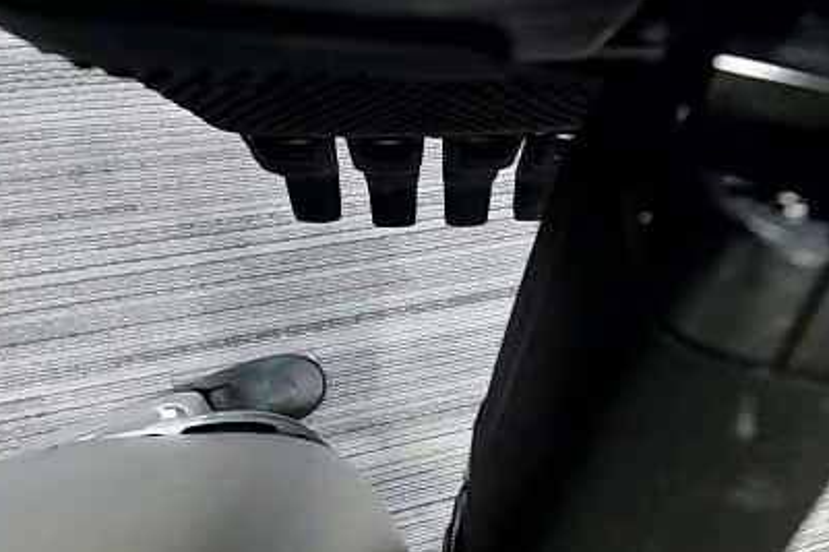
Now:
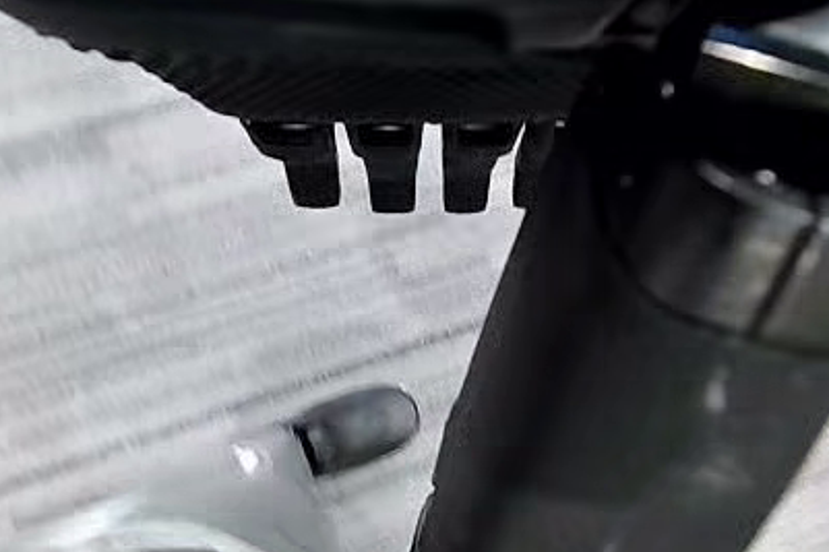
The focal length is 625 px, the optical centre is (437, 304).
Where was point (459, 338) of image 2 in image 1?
hidden
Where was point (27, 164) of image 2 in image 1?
hidden
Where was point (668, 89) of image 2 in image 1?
on the gripper
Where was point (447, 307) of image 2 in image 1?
hidden
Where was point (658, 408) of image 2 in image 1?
on the gripper
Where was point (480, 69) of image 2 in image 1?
on the gripper
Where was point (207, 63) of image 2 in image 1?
on the gripper
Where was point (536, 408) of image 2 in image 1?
on the gripper
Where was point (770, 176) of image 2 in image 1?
on the gripper
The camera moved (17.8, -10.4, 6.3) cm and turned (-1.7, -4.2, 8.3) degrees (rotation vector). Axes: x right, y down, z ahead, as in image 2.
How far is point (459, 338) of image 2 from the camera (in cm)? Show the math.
Match in image 1: hidden, so can't triangulate
Estimated depth ~ 60.5 cm
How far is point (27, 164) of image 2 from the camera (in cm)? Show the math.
Match in image 1: hidden, so can't triangulate
Estimated depth ~ 57.1 cm
